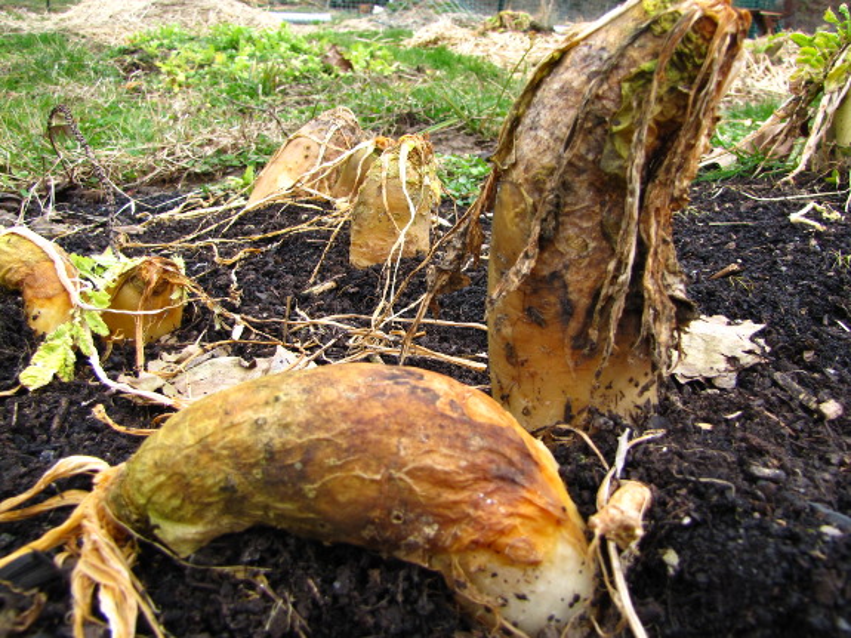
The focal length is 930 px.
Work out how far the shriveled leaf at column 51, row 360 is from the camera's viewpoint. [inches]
23.8 inches
